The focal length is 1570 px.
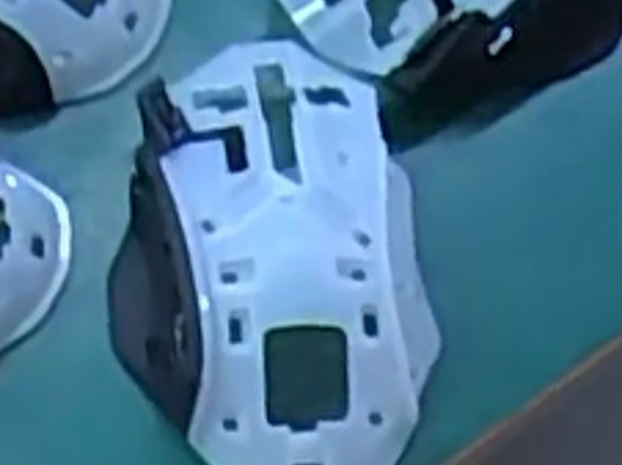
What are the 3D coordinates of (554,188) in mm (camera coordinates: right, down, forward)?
(64, -11, 415)

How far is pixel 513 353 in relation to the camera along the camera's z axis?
391 mm

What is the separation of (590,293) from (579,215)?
0.075ft

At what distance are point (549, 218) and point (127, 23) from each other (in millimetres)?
122

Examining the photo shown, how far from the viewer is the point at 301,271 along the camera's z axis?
360 mm

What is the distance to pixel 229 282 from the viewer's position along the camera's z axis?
36.0cm

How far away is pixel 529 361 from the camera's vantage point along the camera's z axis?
1.279 ft

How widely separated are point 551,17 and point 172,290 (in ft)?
0.418

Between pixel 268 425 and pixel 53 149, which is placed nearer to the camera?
pixel 268 425

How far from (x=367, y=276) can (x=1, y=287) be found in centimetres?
8.8

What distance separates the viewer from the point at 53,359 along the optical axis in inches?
14.87

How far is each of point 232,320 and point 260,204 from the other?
0.028 m

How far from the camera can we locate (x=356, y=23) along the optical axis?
0.412 metres

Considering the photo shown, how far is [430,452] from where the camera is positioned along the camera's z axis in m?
0.373

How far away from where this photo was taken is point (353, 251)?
0.365 m

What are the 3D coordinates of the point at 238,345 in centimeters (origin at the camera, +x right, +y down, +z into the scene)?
(-1.7, 2.6, 35.8)

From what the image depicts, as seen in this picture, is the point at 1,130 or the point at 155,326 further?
the point at 1,130

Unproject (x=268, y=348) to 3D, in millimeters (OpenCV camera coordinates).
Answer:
(-10, 26, 357)

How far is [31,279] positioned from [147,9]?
8.6 cm

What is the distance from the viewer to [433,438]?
374 millimetres
